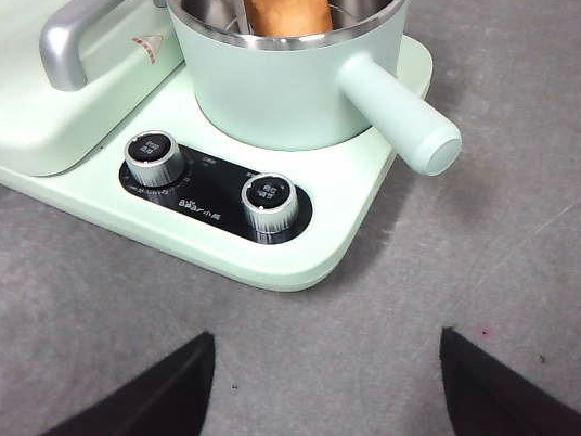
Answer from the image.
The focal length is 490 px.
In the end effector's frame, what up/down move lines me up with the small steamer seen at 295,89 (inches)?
The up/down offset of the small steamer seen at 295,89 from the tool axis, in the gripper's frame, is 1.7 in up.
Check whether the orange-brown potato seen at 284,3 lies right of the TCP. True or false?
False
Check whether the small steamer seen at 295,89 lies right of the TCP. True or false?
False
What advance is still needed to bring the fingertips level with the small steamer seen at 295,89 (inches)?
8.0 in along the approach axis.
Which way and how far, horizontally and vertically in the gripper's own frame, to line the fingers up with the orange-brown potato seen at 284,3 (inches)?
Go 1.0 in to the left and 3.6 in up.
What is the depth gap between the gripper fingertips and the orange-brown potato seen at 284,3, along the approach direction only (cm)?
The orange-brown potato seen at 284,3: 22.4 cm.
